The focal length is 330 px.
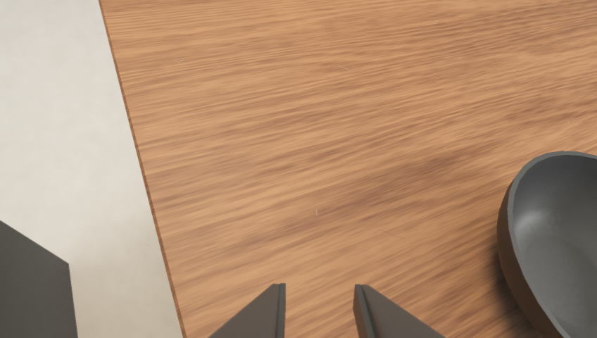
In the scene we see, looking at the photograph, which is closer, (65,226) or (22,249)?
(22,249)

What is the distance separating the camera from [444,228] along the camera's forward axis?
21.6 cm

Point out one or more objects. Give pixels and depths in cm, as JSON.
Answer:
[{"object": "bowl", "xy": [552, 243], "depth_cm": 22.0}]

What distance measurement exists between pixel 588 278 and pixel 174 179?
26.8 centimetres

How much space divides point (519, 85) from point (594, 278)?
0.176m

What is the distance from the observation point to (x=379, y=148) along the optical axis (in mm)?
240

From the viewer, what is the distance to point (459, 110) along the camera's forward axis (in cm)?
27.6

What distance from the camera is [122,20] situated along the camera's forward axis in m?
0.260

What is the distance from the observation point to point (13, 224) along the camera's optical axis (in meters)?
0.881

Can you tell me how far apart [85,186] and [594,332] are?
1108 mm

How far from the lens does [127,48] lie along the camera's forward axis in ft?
0.808

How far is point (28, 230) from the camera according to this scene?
0.880 metres

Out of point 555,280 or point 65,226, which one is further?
point 65,226

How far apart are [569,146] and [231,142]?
10.92 inches

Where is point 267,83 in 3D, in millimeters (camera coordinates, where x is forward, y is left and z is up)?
(253, 24, 65)

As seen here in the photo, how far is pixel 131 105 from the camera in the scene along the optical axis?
0.726ft

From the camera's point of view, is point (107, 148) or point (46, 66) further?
point (46, 66)

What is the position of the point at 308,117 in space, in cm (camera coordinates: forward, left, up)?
(24.3, -0.7, 3.8)
